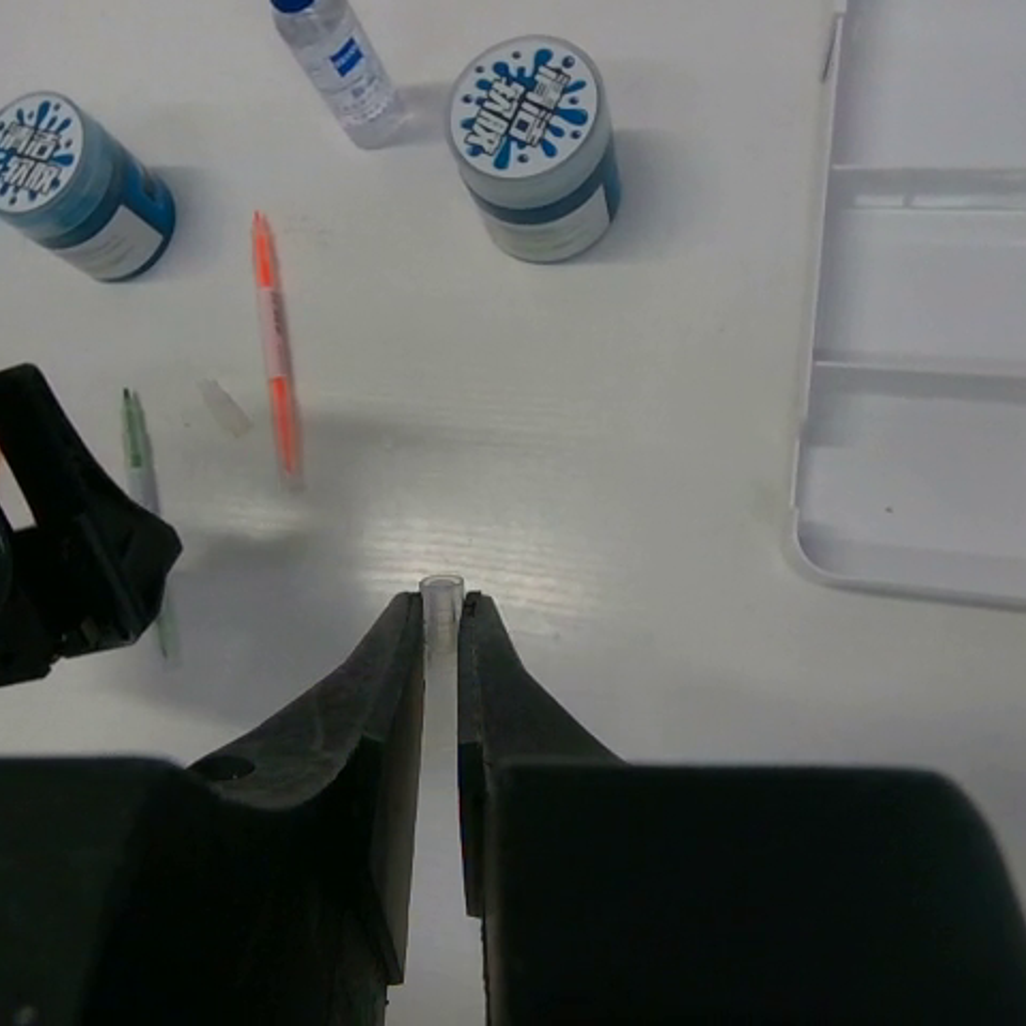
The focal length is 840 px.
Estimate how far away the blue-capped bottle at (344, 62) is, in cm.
37.1
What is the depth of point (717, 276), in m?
0.36
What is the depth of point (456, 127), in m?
0.33
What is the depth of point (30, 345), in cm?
44.8
